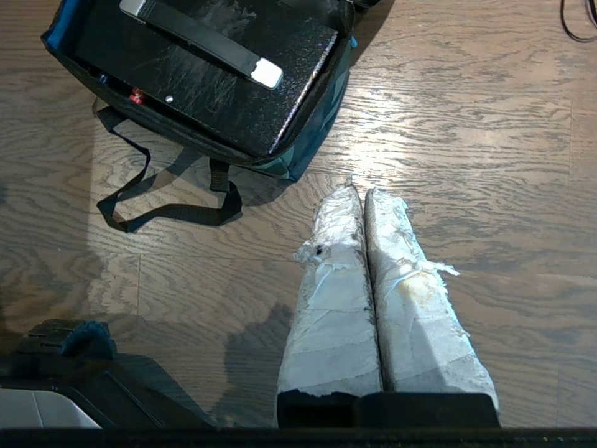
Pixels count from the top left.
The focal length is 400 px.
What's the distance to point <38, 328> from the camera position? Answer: The distance from the camera to point <38, 328> is 50.3 cm.
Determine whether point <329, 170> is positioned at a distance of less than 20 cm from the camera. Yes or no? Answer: no
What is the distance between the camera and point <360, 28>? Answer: From the viewpoint of this photo, point <360, 28> is 58.5 cm away.
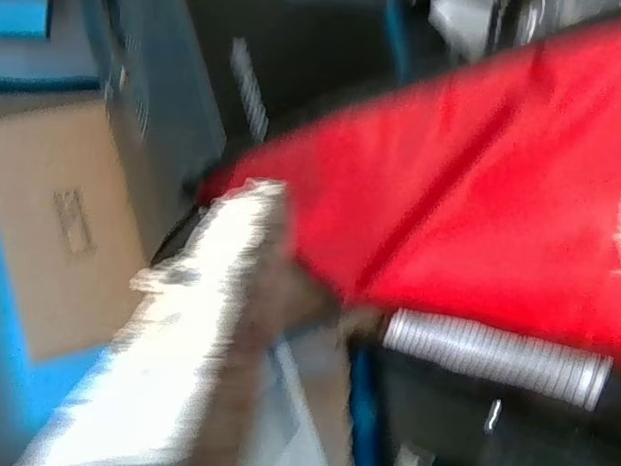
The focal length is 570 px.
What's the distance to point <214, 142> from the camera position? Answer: The distance from the camera to point <214, 142> is 37.1 cm.
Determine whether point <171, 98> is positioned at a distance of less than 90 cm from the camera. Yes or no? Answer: yes
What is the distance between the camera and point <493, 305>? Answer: From the viewpoint of this photo, point <493, 305> is 33.6 cm away.
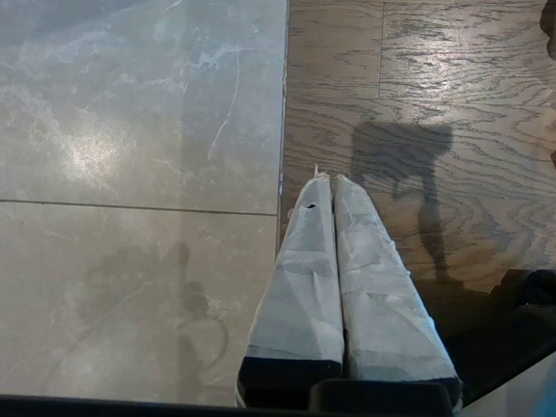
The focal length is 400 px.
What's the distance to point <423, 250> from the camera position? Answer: The distance from the camera to point <423, 250> is 56.5 cm.
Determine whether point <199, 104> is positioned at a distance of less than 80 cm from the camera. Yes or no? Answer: yes
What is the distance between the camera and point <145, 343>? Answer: From the viewpoint of this photo, point <145, 343> is 60.8 cm away.
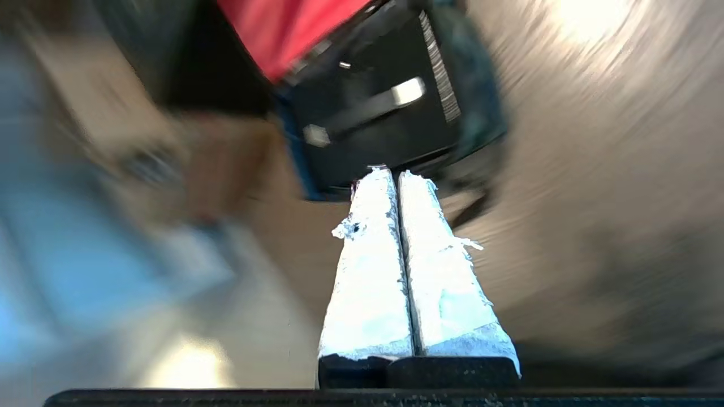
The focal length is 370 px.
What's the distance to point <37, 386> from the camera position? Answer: The distance from the camera to point <37, 386> is 67.7 cm.
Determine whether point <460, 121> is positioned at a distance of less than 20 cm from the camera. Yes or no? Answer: no
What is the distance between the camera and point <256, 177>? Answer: From the viewpoint of this photo, point <256, 177> is 88.9 cm away.
